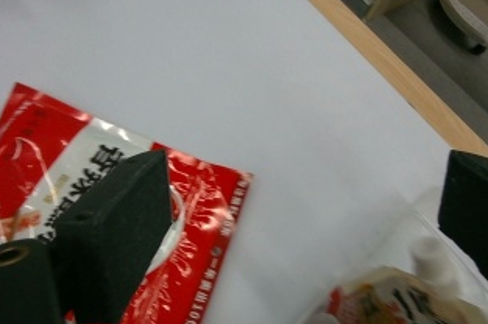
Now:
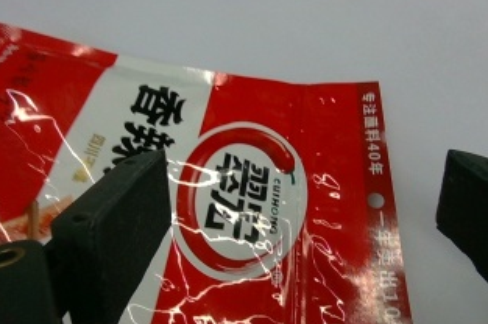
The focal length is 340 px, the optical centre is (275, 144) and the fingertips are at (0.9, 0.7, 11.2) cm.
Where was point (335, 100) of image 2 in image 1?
[220, 179]
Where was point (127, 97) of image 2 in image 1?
[89, 151]
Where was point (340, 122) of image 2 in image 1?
[218, 195]
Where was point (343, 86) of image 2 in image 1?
[230, 171]
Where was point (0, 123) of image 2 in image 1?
[9, 158]
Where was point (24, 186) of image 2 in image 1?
[15, 199]
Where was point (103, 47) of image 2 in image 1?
[88, 111]
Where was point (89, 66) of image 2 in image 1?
[73, 124]
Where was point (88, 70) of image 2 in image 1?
[71, 127]
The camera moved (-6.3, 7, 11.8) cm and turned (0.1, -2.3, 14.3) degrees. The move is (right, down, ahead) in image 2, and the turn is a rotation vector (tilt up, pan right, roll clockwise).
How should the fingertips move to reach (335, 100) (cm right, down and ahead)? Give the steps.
Match in image 1: (220, 179)
Lens distortion: small
With the camera's turn undone = (220, 179) rotated by (-0.1, 2.3, -14.3) degrees = (244, 190)
Parallax in x = 244 - 335 = -91 px
Pixels from centre = 244 - 275 = -31 px
Depth = (focal length * move right - pixels from centre * move ahead) / parallax = (340 * (-6.3) - (-31) * 11.8) / (-91) = (-2142 - (-365.8)) / (-91) = -1776.2 / (-91) = 19.5 cm
Right of the camera = (x - centre x) * depth / focal length = (335 - 275) * 19.5 / 340 = 3.4 cm
Down from the camera = (y - centre y) * depth / focal length = (100 - 144) * 19.5 / 340 = -2.5 cm
Offset = (right, down, depth) - fingertips = (3.4, -2.5, 19.5) - (0.9, 0.7, 11.2) = (2.5, -3.2, 8.3) cm
Between the fingers? no
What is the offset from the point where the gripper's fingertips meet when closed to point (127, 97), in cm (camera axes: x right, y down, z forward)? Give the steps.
Match in image 1: (89, 151)
Lens distortion: small
With the camera's turn undone = (89, 151) rotated by (-0.1, 2.3, -14.3) degrees = (114, 195)
Parallax in y = 195 - 97 = 98 px
Pixels from centre = 195 - 144 = 51 px
Depth = (focal length * move down - pixels from centre * move ahead) / parallax = (340 * 7 - 51 * 11.8) / 98 = (2380 - 601.8) / 98 = 1778.2 / 98 = 18.1 cm
Right of the camera = (x - centre x) * depth / focal length = (127 - 275) * 18.1 / 340 = -7.9 cm
Down from the camera = (y - centre y) * depth / focal length = (97 - 144) * 18.1 / 340 = -2.5 cm
Offset = (right, down, depth) - fingertips = (-7.9, -2.5, 18.1) - (0.9, 0.7, 11.2) = (-8.8, -3.2, 6.9) cm
Between the fingers? no
